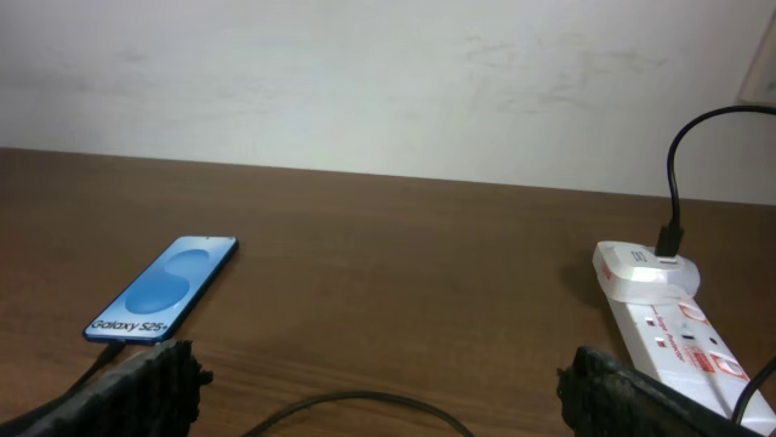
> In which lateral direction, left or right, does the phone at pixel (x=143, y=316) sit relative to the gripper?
left
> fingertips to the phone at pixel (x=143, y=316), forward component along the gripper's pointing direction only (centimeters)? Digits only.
20.4
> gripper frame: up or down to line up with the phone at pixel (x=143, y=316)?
down
